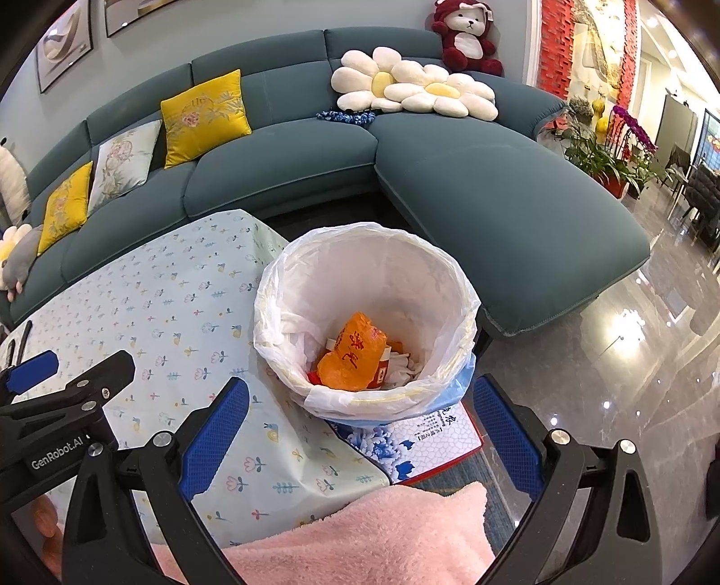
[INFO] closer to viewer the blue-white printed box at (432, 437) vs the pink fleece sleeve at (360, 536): The pink fleece sleeve.
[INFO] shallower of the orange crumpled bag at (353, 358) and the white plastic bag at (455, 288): The white plastic bag.
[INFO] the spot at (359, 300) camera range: 46 cm.
